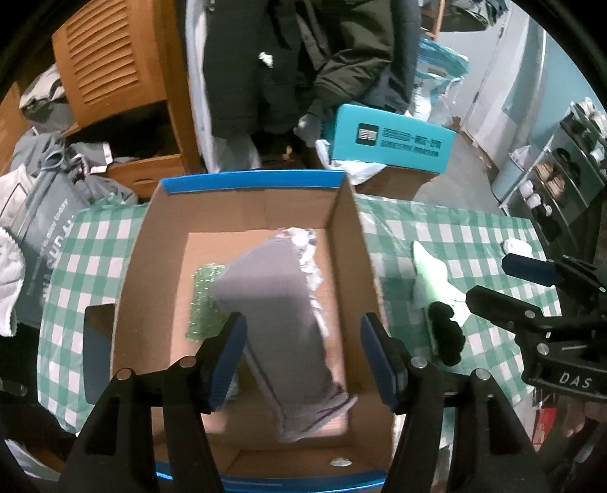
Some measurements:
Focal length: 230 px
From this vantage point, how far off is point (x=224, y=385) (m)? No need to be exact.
Point (x=224, y=385) sits about 0.07 m away.

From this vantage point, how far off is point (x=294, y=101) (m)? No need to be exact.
Point (x=294, y=101) sits about 0.46 m away.

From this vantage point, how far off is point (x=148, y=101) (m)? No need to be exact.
Point (x=148, y=101) sits about 0.43 m away.

